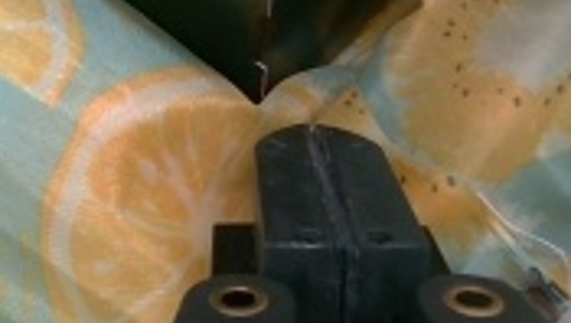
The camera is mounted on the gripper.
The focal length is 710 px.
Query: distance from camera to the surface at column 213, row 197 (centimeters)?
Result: About 10.7 cm
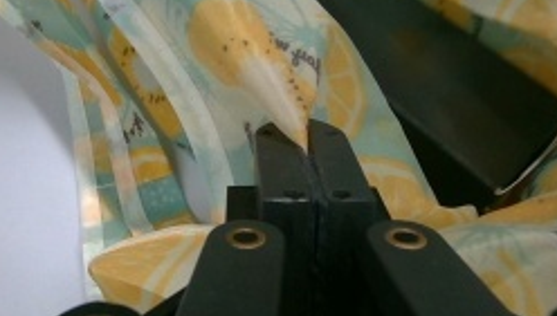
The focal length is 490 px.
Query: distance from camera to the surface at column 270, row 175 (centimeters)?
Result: About 8.8 cm
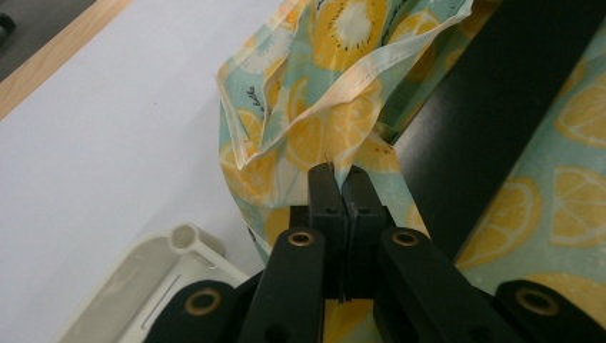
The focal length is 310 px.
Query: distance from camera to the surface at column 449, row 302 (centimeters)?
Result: About 5.4 cm
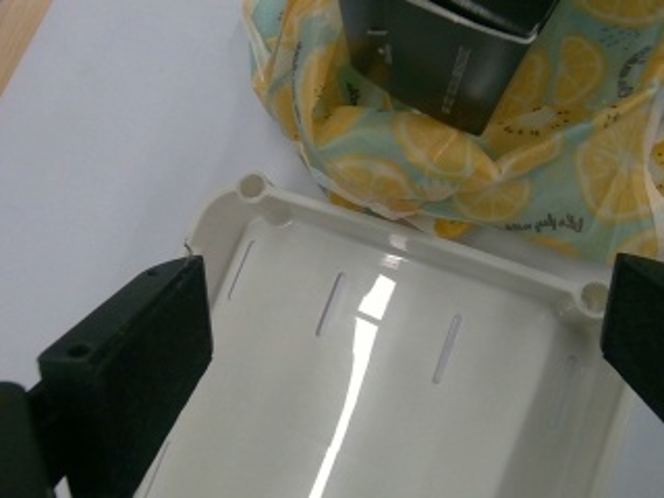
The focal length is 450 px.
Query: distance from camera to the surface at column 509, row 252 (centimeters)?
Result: About 22.0 cm
